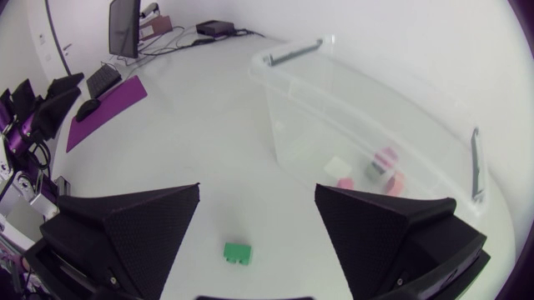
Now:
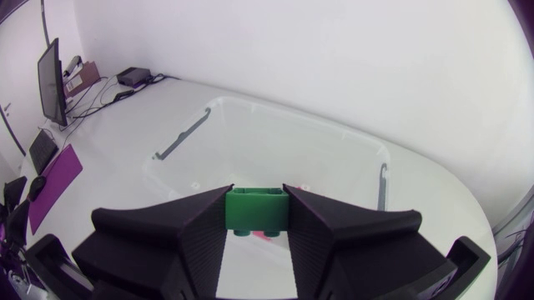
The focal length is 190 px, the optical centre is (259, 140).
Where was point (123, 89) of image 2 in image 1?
[203, 37]
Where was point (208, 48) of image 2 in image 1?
[301, 10]
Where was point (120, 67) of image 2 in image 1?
[199, 20]
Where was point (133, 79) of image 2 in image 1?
[215, 28]
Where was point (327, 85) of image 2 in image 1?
[414, 68]
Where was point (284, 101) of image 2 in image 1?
[370, 75]
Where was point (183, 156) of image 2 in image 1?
[289, 75]
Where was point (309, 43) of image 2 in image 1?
[403, 23]
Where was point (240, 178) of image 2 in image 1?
[326, 128]
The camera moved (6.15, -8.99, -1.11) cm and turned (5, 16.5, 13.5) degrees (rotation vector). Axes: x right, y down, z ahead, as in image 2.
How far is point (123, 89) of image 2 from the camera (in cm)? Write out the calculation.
In image 1: (203, 37)
Lens distortion: too large to triangulate
Depth by eye ~ 78.1 cm
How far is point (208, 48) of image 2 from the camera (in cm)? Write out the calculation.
In image 1: (301, 10)
Lens distortion: too large to triangulate
Depth by eye ~ 61.7 cm
